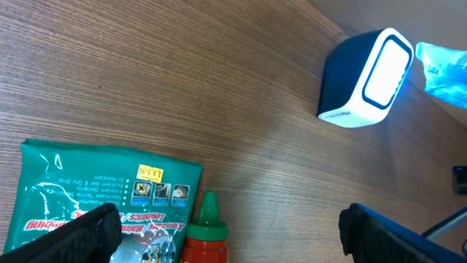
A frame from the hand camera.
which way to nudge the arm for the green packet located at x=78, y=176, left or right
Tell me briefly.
Left.
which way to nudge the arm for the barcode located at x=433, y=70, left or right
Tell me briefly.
Right.
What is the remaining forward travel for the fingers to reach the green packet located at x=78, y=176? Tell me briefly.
Roughly 7.4 centimeters ahead of the tips.
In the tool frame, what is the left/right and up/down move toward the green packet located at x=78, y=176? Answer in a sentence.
You'd move 11.8 centimeters to the left and 3.6 centimeters down.
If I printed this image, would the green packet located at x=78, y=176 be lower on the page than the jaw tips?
No.
